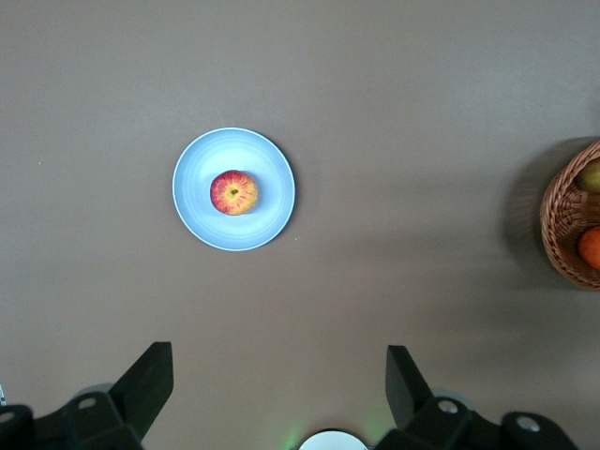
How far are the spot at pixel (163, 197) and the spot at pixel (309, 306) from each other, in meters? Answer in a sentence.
Between the spot at pixel (163, 197) and the spot at pixel (309, 306), the distance is 0.316 meters.
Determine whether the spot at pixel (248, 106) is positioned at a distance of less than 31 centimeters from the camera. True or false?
False.
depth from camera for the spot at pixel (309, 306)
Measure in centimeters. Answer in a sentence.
Measured from the camera, the spot at pixel (309, 306) is 64.8 centimeters away.
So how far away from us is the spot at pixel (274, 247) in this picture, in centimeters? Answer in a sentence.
From where the picture was taken, the spot at pixel (274, 247) is about 62.8 centimeters away.
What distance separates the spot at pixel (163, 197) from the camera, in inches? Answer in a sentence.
The spot at pixel (163, 197) sits 24.3 inches from the camera.
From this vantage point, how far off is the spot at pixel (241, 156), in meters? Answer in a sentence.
Along the camera's viewing axis, the spot at pixel (241, 156) is 0.589 meters out.
